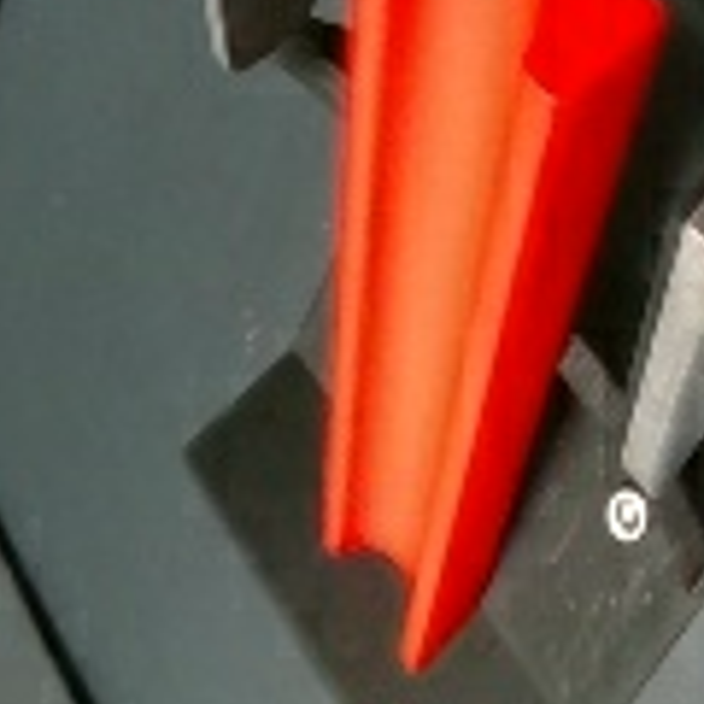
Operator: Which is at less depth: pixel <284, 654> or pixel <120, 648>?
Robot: pixel <284, 654>
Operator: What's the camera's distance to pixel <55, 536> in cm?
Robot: 36.1
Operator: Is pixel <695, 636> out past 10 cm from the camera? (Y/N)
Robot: Y
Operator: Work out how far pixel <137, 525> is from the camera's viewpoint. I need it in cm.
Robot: 33.2
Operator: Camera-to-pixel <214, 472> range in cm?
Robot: 25.7
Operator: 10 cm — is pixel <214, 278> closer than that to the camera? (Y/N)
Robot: N
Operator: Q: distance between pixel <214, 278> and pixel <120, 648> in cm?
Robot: 11.6
